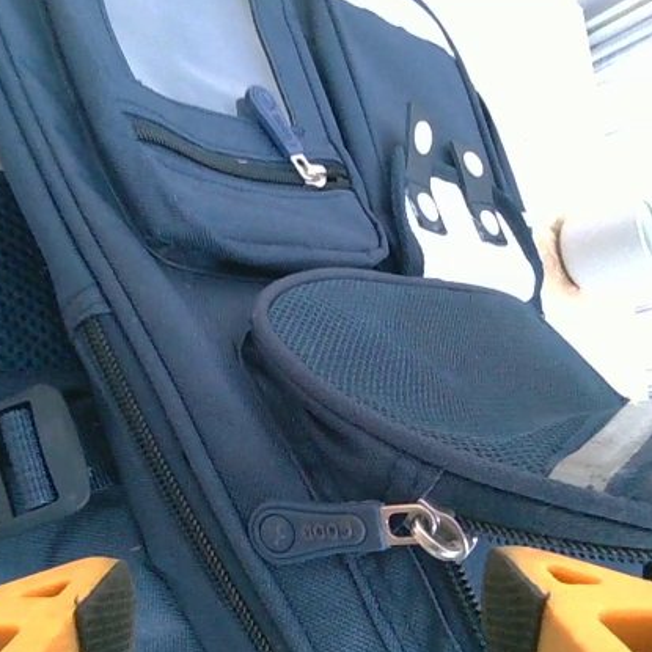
Query: What sign is the zip near [106, 358]'s horizontal offset from centre if rightward counts as positive, positive or negative?
Result: negative
Query: What sign is the zip near [106, 358]'s horizontal offset from centre if rightward counts as positive, positive or negative?
Result: negative
